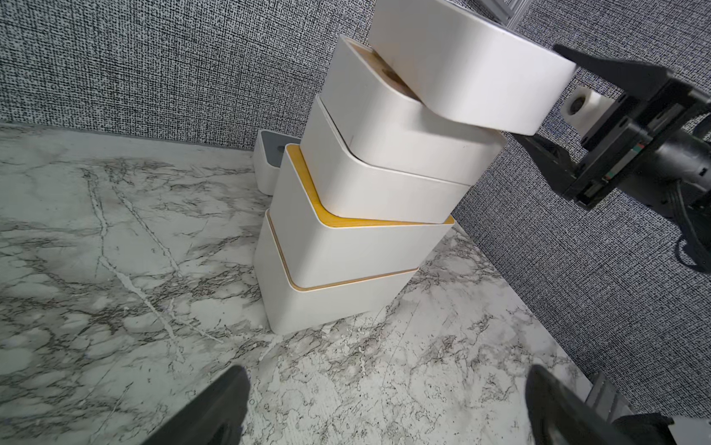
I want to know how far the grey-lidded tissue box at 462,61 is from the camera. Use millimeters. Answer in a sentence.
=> Along the camera's viewing axis, the grey-lidded tissue box at 462,61 is 171 mm out.
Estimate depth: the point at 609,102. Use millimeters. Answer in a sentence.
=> The distance from the camera to the point at 609,102 comes out to 213 mm.
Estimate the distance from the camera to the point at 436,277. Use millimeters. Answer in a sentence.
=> The depth at the point at 436,277 is 590 mm.
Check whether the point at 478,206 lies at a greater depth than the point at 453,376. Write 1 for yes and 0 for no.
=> 1
